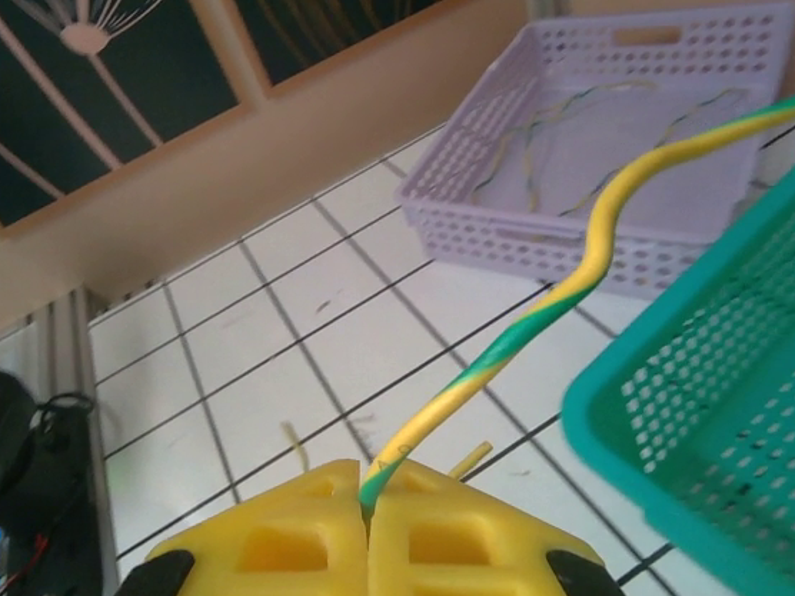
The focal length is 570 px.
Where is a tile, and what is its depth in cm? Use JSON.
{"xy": [153, 388], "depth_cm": 53.8}
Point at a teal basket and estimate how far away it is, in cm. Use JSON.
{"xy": [691, 413], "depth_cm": 33.3}
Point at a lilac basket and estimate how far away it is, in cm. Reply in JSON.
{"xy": [704, 52], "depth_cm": 56.6}
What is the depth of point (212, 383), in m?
0.52
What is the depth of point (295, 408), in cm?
46.7
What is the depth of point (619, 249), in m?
0.40
